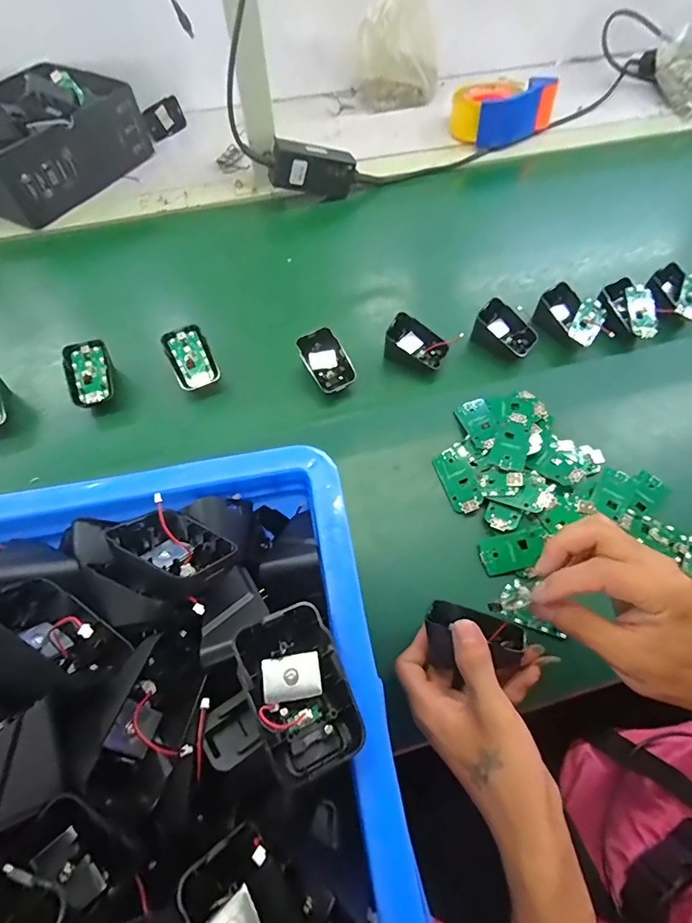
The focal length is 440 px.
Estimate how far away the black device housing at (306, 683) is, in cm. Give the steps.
Opposite edges: (268, 615), (329, 773)
True span ≈ 8.0 cm
Span in pixels = √((329 - 268)² + (773 - 615)²) = 169 px
Depth = focal length × true span / span in pixels = 440 × 8.0 / 169 = 20.8 cm
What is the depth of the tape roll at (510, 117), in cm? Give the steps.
Opposite edges: (449, 118), (553, 109)
True span ≈ 16.6 cm
Span in pixels = √((553 - 449)² + (118 - 109)²) = 104 px
Depth = focal length × true span / span in pixels = 440 × 16.6 / 104 = 70.2 cm
